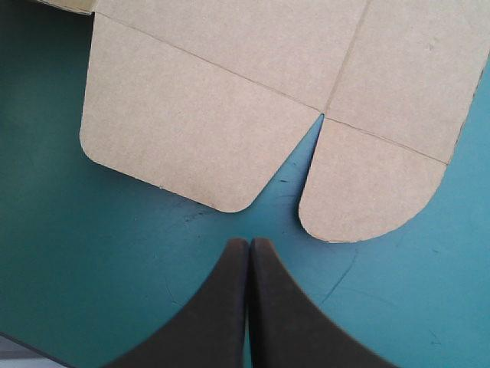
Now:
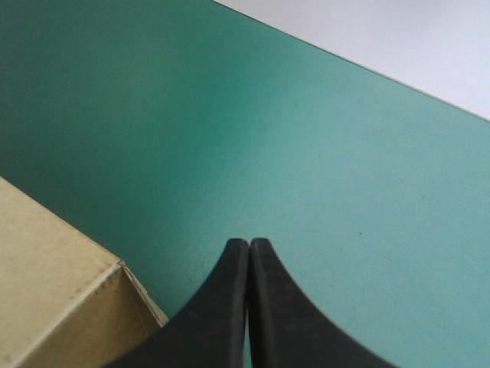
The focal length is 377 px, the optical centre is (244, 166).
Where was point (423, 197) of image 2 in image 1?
out of view
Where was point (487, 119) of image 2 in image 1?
out of view
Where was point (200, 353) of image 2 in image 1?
on the gripper
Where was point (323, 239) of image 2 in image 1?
out of view
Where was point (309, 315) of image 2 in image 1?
on the gripper
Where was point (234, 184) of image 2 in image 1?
out of view
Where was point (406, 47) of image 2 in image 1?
out of view
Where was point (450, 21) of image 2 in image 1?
out of view
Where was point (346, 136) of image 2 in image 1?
out of view
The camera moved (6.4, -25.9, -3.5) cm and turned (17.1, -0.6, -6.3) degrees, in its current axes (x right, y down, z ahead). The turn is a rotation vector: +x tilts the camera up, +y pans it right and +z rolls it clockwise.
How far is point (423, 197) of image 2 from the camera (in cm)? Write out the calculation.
Match in image 1: out of view, so can't triangulate
Estimated depth: about 44.6 cm
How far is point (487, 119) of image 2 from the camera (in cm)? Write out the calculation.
Match in image 1: out of view, so can't triangulate
Estimated depth: about 49.5 cm
